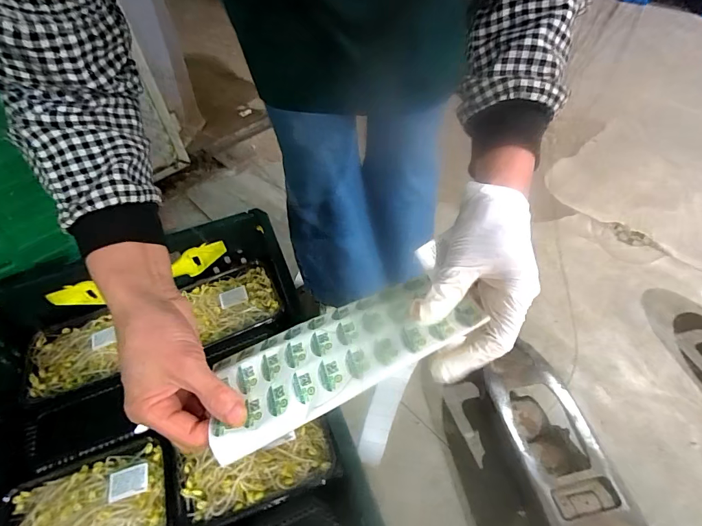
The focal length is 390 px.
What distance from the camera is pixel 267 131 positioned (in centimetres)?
151.0

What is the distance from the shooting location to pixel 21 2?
0.769ft

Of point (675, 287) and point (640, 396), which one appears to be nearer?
point (640, 396)

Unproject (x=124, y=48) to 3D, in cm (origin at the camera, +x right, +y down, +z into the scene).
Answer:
(-18.0, -17.0, 30.8)

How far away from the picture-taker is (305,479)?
0.435m

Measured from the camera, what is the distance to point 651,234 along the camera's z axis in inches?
44.01

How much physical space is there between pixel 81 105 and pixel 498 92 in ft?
1.069

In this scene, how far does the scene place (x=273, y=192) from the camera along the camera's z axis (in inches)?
54.22

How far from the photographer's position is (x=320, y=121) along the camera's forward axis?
53.6cm

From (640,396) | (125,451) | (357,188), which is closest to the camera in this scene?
(125,451)

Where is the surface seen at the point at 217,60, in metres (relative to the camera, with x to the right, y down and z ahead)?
(-0.696, -1.053, 2.023)

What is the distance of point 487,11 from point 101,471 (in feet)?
2.058

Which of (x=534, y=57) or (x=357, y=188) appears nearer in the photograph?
(x=534, y=57)

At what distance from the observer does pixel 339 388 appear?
0.872ft

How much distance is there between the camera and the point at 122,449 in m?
0.473

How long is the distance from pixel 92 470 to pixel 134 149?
15.35 inches

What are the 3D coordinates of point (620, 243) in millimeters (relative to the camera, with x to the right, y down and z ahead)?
(773, -57, 1115)

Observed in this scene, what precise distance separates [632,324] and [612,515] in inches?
19.48

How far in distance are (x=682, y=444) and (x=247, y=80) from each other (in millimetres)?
2197

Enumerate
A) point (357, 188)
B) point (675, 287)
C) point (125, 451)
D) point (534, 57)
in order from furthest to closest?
point (675, 287), point (357, 188), point (125, 451), point (534, 57)

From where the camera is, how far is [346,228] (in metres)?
0.618

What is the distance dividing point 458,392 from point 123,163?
774 millimetres

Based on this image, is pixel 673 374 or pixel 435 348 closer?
pixel 435 348
